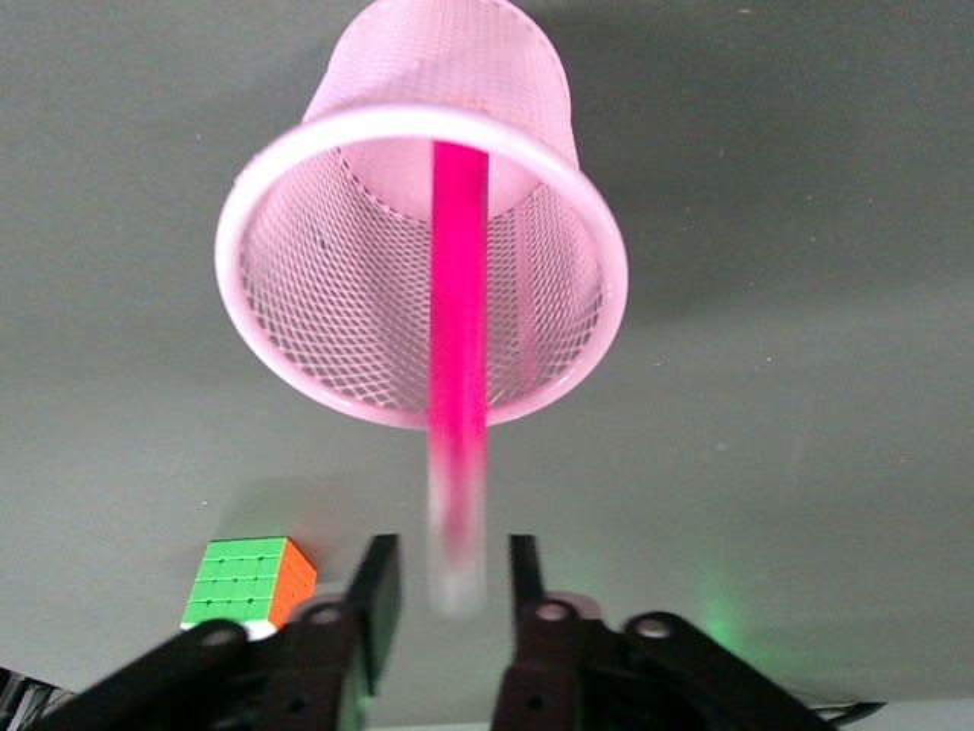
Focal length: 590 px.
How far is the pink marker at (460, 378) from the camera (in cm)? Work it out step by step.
Physical size ≈ 1.2 cm
Endpoints: (429, 378), (486, 378)
Size in pixels = 486 - 429 = 57 px
Distance from the camera = focal length × physical size / size in pixels = 590 × 1.2 / 57 = 12.4 cm
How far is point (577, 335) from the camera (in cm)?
14.4
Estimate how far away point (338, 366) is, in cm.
15.7
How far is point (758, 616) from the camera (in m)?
0.51
